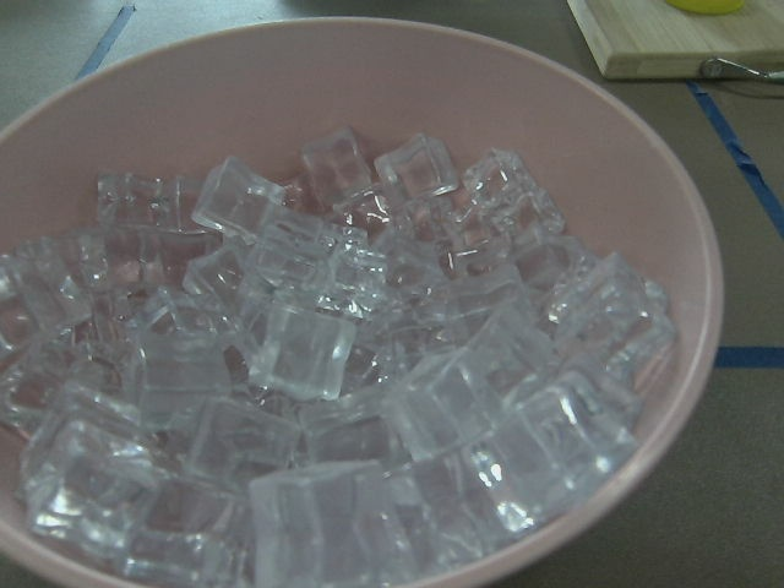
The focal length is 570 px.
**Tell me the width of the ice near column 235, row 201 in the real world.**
About 0.025 m.

